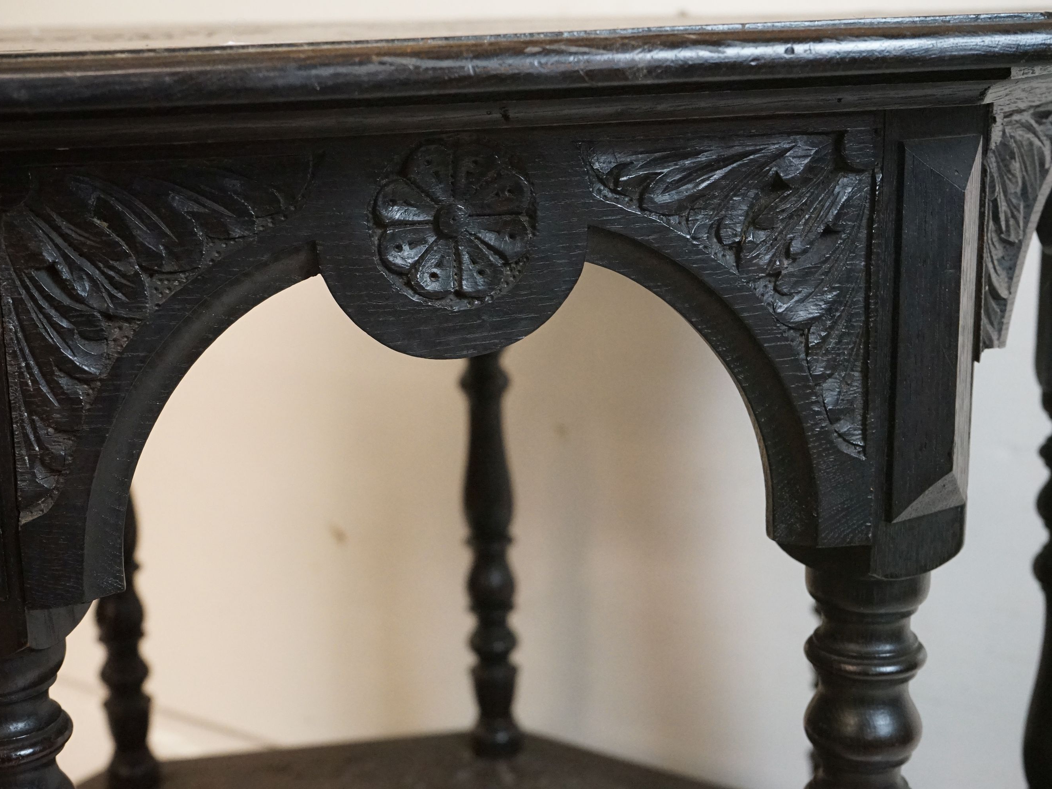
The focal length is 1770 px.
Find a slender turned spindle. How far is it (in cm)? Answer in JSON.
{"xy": [491, 559], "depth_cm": 129.2}
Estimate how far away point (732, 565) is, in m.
1.291
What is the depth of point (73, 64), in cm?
65.8
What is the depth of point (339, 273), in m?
0.730
